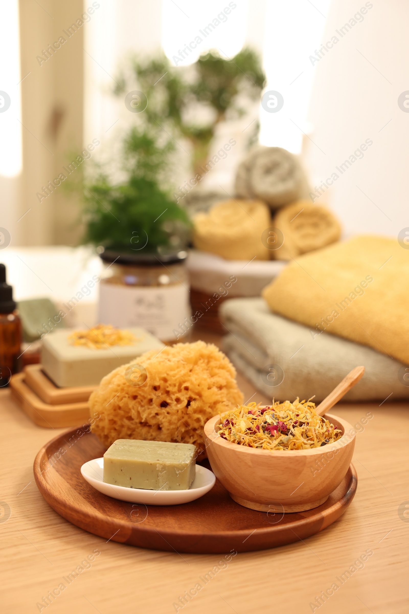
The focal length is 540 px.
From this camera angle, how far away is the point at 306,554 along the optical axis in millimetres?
409

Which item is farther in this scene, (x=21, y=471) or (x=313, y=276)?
(x=313, y=276)

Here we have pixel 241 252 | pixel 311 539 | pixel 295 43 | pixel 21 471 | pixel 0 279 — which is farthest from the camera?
pixel 295 43

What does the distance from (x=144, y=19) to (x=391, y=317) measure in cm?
218

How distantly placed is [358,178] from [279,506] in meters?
1.09

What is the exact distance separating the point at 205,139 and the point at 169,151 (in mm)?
434

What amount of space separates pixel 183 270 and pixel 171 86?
2.72 feet

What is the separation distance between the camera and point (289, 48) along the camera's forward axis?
165 cm

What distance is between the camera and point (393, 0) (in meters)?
1.20

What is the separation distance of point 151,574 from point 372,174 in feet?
3.72

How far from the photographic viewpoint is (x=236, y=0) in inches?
75.7

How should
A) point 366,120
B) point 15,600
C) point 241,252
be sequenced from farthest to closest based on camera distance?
point 366,120, point 241,252, point 15,600

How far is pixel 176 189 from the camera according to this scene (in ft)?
3.54

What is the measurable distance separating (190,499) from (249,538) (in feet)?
0.21

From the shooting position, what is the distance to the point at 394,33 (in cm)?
120

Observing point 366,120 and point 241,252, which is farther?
point 366,120

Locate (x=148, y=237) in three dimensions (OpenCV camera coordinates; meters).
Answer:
(-0.10, -0.13, 0.98)

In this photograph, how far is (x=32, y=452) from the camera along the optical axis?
0.58m

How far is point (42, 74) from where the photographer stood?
2.45 metres

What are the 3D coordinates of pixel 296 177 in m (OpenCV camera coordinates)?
(0.19, -0.27, 1.12)

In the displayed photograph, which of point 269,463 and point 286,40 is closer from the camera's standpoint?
point 269,463

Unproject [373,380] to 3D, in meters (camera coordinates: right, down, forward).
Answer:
(0.22, 0.10, 0.71)

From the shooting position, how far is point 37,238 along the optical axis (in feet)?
8.59
